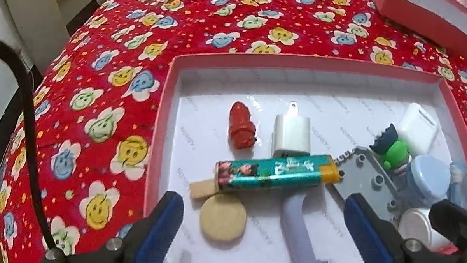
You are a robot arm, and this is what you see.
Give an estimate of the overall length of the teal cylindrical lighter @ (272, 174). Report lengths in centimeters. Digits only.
7.8

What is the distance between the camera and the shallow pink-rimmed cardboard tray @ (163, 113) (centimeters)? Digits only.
15.9

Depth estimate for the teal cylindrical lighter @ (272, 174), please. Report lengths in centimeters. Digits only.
14.5

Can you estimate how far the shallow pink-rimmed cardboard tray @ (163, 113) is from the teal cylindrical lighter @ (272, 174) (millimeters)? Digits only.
87

